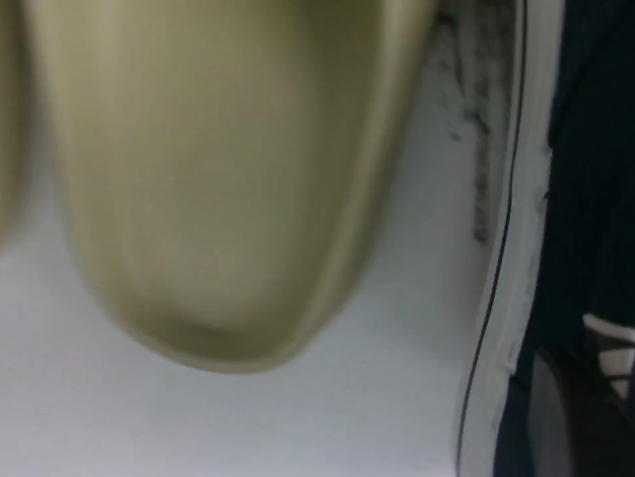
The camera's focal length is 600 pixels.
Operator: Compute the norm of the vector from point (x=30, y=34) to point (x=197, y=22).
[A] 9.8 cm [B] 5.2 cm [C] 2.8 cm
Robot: B
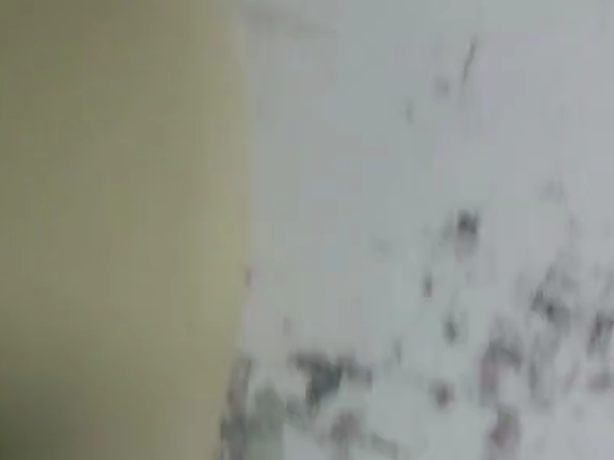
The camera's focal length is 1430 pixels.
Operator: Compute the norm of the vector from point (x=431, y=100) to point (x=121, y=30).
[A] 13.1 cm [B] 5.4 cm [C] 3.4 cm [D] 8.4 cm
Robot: B
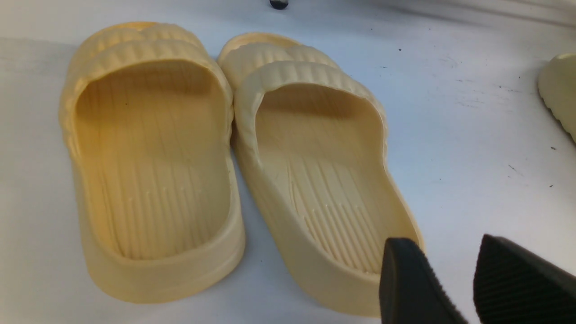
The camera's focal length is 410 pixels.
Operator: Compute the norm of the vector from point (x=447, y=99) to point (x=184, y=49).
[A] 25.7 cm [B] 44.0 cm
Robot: A
